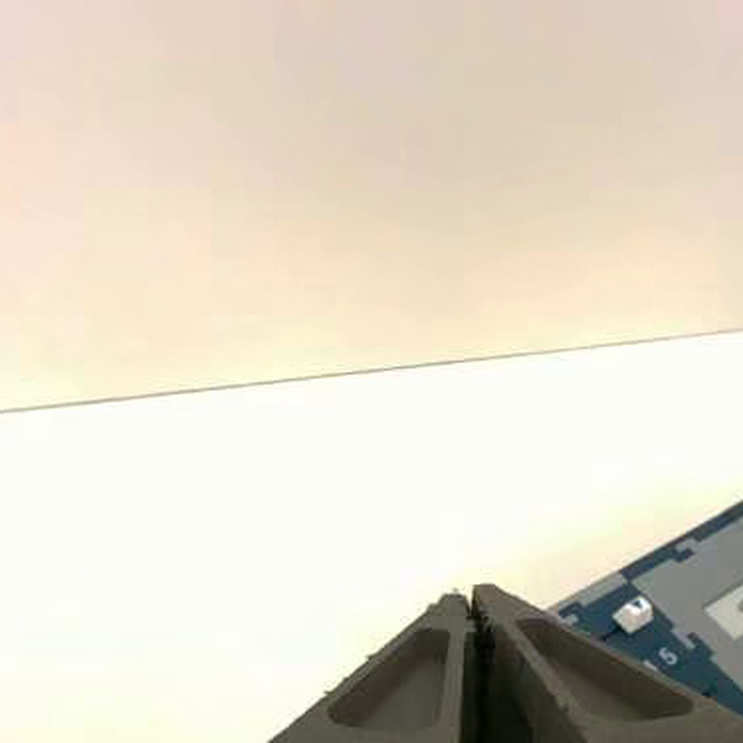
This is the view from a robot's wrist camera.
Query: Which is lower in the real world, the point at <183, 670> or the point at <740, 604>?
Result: point at <183, 670>
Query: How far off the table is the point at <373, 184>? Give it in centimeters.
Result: 17.2
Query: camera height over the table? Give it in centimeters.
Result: 46.1
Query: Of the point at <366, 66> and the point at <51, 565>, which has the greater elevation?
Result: point at <366, 66>
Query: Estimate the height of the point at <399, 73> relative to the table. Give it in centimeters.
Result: 25.3
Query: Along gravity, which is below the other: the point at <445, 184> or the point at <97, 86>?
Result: point at <445, 184>
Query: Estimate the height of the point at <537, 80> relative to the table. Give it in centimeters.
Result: 24.8
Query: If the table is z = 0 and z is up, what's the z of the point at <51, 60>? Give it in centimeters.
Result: 26.2
